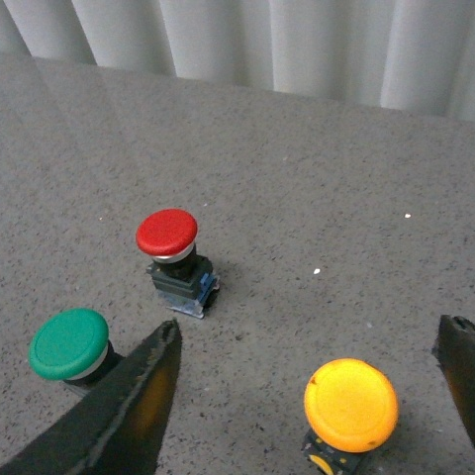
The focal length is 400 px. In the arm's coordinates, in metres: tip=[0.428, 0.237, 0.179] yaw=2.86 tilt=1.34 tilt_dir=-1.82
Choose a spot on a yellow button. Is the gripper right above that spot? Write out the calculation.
Yellow button: pixel (349, 404)
Spot straight below the gripper: below the picture
Error right in the picture ~ 0.021 m
Error up in the picture ~ 0.015 m
Picture right, in the arm's axes = (cos(yaw), sin(yaw)) = (cos(2.86), sin(2.86)) = (-0.961, 0.278)
Picture up, in the arm's axes = (-sin(yaw), cos(yaw)) = (-0.278, -0.961)
Move = error right * picture right + error up * picture up = 0.021 * (-0.961, 0.278) + 0.015 * (-0.278, -0.961) = (-0.024, -0.009) m
Target = tip + move = (0.428, 0.237) + (-0.024, -0.009) = (0.404, 0.228) m
Distance to move = sqrt((-0.024)**2 + (-0.009)**2) = 0.026 m
Lined up (within 0.02 m)? 0.026 >= 0.02, so no
